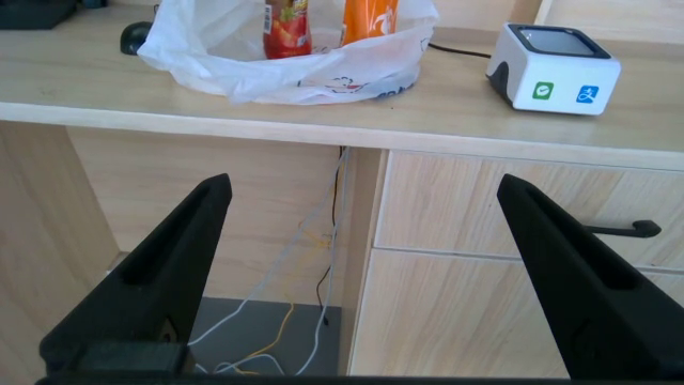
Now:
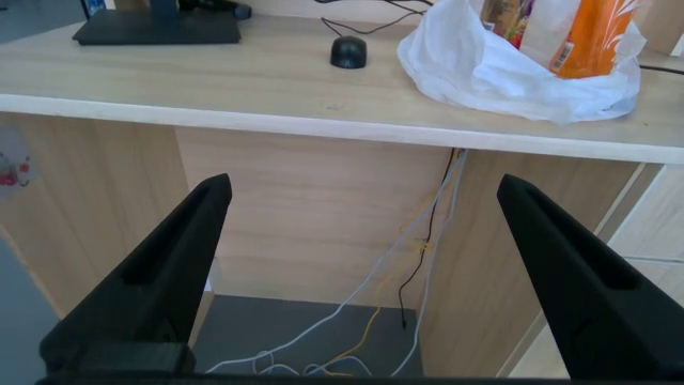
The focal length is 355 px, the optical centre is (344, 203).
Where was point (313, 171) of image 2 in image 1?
[208, 166]
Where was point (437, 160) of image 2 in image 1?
[328, 155]
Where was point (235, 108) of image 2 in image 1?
out of view
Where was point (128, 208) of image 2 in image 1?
out of view
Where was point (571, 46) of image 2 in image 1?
[345, 28]
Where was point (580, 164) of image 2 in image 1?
[369, 152]
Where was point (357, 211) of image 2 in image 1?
[260, 206]
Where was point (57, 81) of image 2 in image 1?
out of view
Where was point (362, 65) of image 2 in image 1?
hidden
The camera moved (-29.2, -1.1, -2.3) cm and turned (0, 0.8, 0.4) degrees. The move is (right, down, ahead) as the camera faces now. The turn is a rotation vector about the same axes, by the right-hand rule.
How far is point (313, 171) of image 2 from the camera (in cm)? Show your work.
Same point in image 1: (208, 166)
Lens distortion: small
With the camera's turn undone = (208, 166) rotated by (0, -0.8, -0.4) degrees = (202, 167)
Disparity in x = 202 - 313 = -111 px
Pixels from centre = 202 - 344 = -142 px
Depth = (focal length * move right - pixels from centre * move ahead) / disparity = (355 * (-29.2) - (-142) * (-2.3)) / (-111) = (-10366 - 326.6) / (-111) = -10692.6 / (-111) = 96.3 cm
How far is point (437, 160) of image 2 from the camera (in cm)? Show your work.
Same point in image 1: (328, 155)
Lens distortion: small
With the camera's turn undone = (328, 155) rotated by (0, -0.8, -0.4) degrees = (323, 155)
Disparity in x = 323 - 437 = -114 px
Pixels from centre = 323 - 344 = -21 px
Depth = (focal length * move right - pixels from centre * move ahead) / disparity = (355 * (-29.2) - (-21) * (-2.3)) / (-114) = (-10366 - 48.3) / (-114) = -10414.3 / (-114) = 91.4 cm
